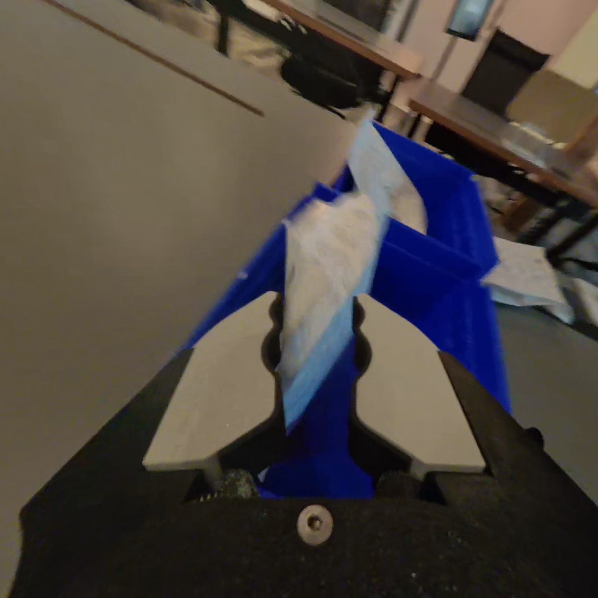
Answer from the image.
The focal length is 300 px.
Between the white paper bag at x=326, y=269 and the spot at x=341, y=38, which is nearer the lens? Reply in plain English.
The white paper bag at x=326, y=269, I think.

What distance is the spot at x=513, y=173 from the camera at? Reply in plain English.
Roughly 157.7 cm from the viewpoint.

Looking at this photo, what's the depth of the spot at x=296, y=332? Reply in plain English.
13.9 cm.

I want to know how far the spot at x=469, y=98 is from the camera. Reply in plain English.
I'd estimate 214.5 cm.

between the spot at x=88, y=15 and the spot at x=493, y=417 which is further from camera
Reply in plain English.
the spot at x=88, y=15

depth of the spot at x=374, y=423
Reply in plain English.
I'd say 6.8 cm.

